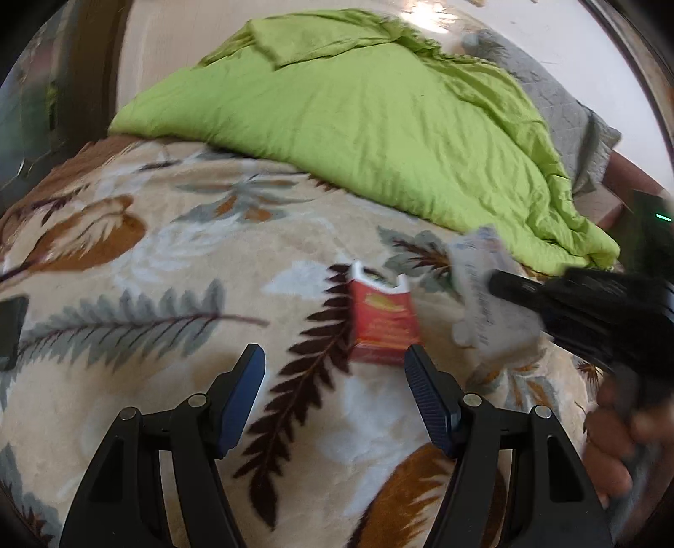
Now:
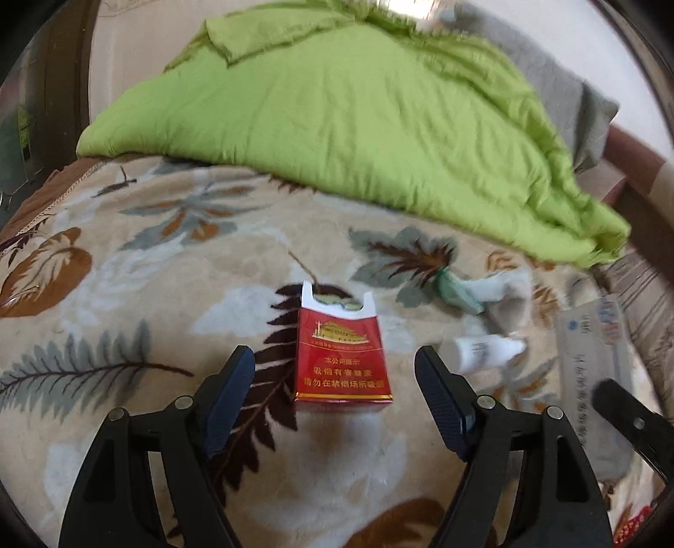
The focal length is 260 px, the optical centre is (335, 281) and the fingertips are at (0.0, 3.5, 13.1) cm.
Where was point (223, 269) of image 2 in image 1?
[289, 244]
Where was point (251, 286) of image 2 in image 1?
[310, 261]
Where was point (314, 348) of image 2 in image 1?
[365, 311]
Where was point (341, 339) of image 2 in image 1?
[384, 307]
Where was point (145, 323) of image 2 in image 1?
[217, 282]
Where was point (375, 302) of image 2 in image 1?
[406, 283]
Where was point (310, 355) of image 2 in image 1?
[364, 314]
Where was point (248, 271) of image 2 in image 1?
[308, 248]
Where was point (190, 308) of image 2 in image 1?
[263, 271]
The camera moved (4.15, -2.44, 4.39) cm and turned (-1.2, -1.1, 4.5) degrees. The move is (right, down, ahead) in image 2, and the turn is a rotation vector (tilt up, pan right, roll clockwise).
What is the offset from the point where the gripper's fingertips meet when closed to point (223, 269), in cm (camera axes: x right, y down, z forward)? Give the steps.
Same point in image 1: (289, 244)
Lens distortion: too large to triangulate
Depth ~ 17.2 cm
Right of the camera ~ -7.9 cm
Down from the camera ~ -0.8 cm
From the fingertips = (right, down, depth) - fingertips = (-7.9, -0.8, 17.2) - (0.0, 3.5, 13.1) = (-7.9, -4.3, 4.1) cm
If I closed now, would that point be between the fingertips? no
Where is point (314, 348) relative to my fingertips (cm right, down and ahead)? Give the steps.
Same point in image 1: (365, 311)
Lens distortion: small
With the camera's turn undone = (365, 311) rotated by (1.2, 1.1, -4.5) degrees = (372, 303)
Shift in x = 372 - 314 = 58 px
Pixels from centre = 372 - 335 = 37 px
Depth = (focal length * move right - pixels from centre * move ahead) / shift = (260 * 4.15 - 37 * 4.39) / 58 = (1079 - 162.43) / 58 = 916.57 / 58 = 15.8 cm
Right of the camera = (x - centre x) * depth / focal length = (314 - 335) * 15.8 / 260 = -1.3 cm
Down from the camera = (y - centre y) * depth / focal length = (348 - 281) * 15.8 / 260 = 4.1 cm
From the fingertips = (right, down, depth) - fingertips = (-1.3, 4.1, 15.8) - (0.0, 3.5, 13.1) = (-1.3, 0.6, 2.7) cm
If I closed now, would that point be between the fingertips? no
